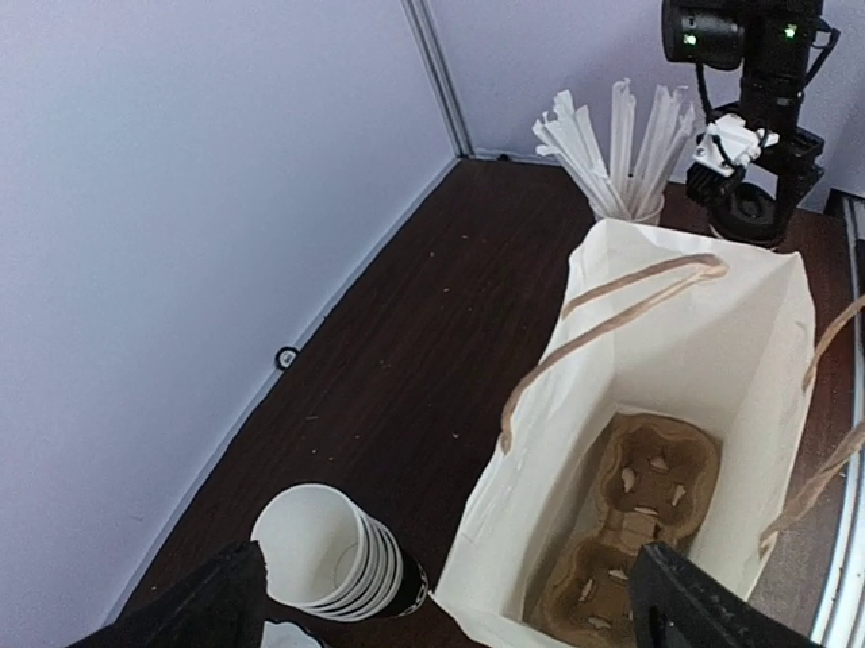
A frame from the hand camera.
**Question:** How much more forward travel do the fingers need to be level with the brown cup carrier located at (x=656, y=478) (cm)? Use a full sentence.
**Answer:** Depth-wise, along the approach, the brown cup carrier located at (x=656, y=478) lies in front of the fingers by 23.8 centimetres.

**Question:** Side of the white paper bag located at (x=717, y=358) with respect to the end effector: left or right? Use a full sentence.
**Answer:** Compared with the jaws, the white paper bag located at (x=717, y=358) is off to the right.

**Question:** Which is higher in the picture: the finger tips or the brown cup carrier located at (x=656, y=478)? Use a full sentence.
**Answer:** The brown cup carrier located at (x=656, y=478) is higher in the picture.

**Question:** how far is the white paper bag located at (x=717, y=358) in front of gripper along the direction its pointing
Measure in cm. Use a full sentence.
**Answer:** The remaining forward travel before the fingers are even with the white paper bag located at (x=717, y=358) is 18.7 centimetres.

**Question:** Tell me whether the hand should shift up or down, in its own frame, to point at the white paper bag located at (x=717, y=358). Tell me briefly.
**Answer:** Move down.

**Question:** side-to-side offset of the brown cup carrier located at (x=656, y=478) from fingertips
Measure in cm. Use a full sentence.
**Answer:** To line the gripper up with the brown cup carrier located at (x=656, y=478), it needs to move 19.9 centimetres to the right.

